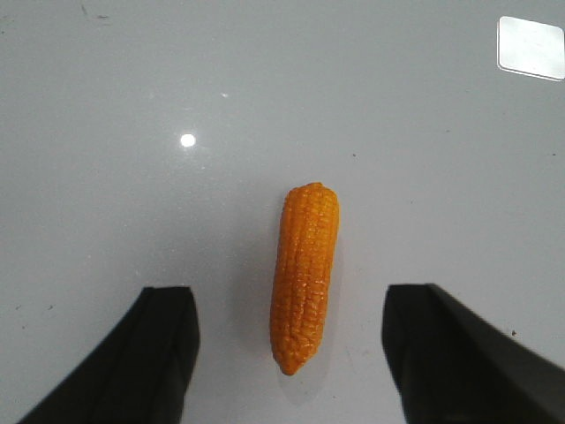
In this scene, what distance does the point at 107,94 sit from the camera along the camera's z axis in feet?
1.293

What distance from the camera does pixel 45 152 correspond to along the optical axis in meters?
0.365

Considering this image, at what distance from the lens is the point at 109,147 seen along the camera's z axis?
373 millimetres

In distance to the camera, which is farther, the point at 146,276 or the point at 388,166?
the point at 388,166

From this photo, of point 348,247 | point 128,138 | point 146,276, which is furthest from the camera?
point 128,138

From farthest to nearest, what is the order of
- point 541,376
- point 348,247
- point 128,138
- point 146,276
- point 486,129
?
point 486,129
point 128,138
point 348,247
point 146,276
point 541,376

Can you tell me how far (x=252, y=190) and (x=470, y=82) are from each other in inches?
9.65

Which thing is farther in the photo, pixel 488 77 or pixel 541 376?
pixel 488 77

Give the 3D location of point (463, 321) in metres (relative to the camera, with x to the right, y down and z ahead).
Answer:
(0.038, 0.025, 0.091)

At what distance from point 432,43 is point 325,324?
305 millimetres

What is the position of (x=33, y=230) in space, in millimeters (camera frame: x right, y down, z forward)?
(-190, 23, 338)

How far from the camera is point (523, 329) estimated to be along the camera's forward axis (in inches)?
13.24

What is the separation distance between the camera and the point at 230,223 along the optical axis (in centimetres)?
35.4

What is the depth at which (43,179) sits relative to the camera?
35.5 centimetres

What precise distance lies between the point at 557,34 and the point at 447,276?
1.020ft

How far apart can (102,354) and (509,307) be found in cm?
33.8

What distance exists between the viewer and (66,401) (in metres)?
0.073

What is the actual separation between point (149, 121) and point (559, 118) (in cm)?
38.4

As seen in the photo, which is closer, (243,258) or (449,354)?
(449,354)

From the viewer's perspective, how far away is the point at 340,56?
16.99 inches

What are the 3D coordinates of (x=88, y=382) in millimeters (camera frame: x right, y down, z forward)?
(-34, 32, 78)

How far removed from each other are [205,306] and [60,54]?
274 millimetres

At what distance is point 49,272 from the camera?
0.327 meters
